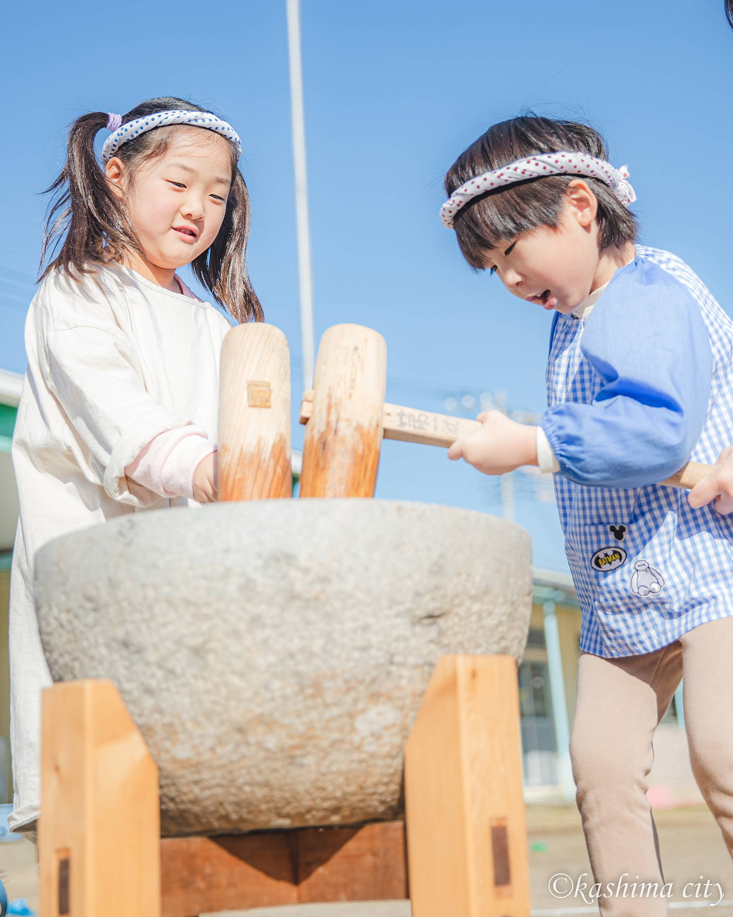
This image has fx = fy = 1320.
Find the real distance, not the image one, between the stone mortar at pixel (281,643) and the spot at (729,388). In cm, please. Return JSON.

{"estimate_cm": 92}

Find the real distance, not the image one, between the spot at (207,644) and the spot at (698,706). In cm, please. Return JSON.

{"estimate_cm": 77}

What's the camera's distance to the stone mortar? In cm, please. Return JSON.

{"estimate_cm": 147}

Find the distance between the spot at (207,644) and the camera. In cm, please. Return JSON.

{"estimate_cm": 147}

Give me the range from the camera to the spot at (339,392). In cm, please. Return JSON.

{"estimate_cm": 174}

